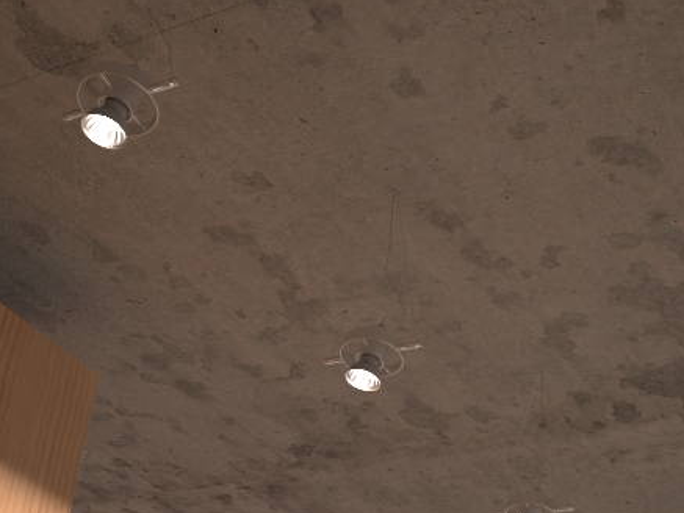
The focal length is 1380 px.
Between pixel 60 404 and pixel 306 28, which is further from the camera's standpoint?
pixel 60 404

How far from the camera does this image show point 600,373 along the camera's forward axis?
11.8 ft

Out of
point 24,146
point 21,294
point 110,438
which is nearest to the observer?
point 24,146

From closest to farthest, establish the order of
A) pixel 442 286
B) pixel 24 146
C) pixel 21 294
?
pixel 24 146 → pixel 442 286 → pixel 21 294

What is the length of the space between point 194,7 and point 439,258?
88 centimetres

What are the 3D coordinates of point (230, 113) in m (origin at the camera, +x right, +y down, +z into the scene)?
(-0.22, -0.28, 2.92)

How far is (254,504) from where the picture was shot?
180 inches

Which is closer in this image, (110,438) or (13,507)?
(13,507)

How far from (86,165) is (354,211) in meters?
0.59

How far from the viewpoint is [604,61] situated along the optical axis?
266 centimetres

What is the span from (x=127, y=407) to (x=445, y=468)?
38.3 inches

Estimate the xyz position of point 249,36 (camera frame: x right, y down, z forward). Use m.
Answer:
(-0.17, -0.40, 2.72)

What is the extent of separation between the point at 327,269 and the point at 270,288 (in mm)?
182

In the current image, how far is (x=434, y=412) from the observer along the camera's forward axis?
3877 millimetres

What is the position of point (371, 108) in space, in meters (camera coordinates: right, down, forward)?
(0.06, -0.29, 2.85)

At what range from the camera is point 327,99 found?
9.33 feet

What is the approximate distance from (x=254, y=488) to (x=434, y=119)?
6.47 ft

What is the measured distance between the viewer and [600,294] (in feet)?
10.8

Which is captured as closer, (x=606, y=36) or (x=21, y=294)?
(x=606, y=36)

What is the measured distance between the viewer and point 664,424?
3774 mm

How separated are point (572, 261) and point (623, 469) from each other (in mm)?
1086

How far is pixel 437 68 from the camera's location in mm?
2728

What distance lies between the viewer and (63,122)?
3.01 m
